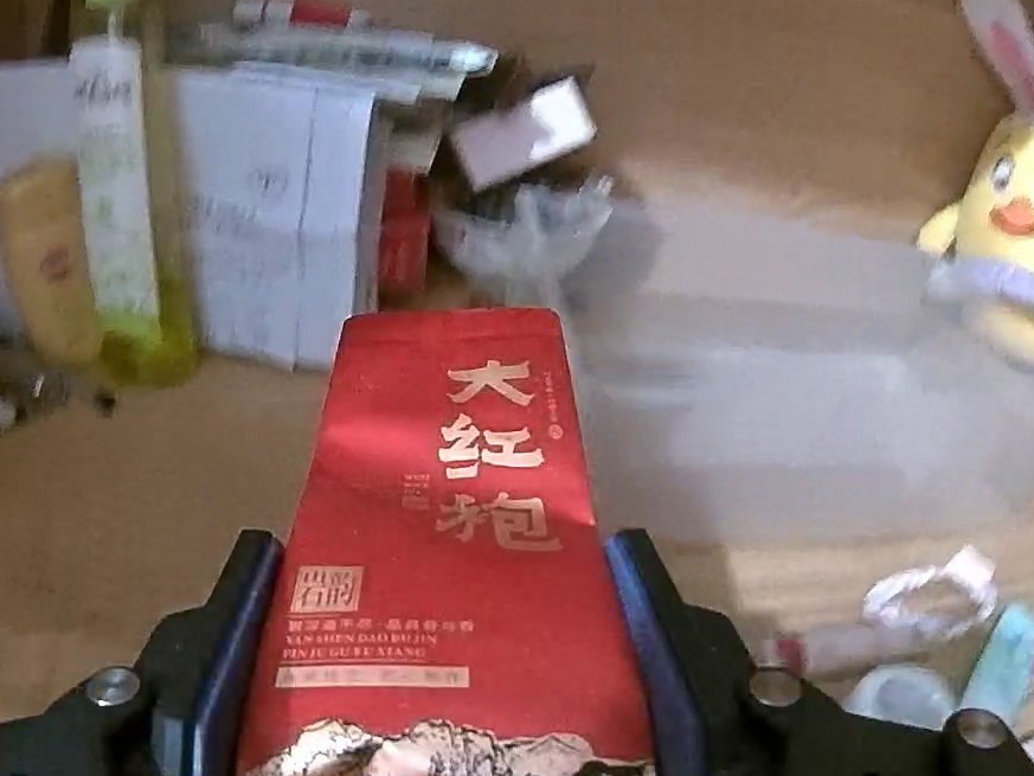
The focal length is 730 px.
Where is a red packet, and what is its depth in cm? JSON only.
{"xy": [443, 696], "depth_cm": 8.4}
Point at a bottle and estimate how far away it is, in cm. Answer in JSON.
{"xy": [127, 172], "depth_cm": 26.9}
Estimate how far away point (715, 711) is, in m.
0.071
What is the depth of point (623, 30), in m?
0.411
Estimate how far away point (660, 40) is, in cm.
41.4
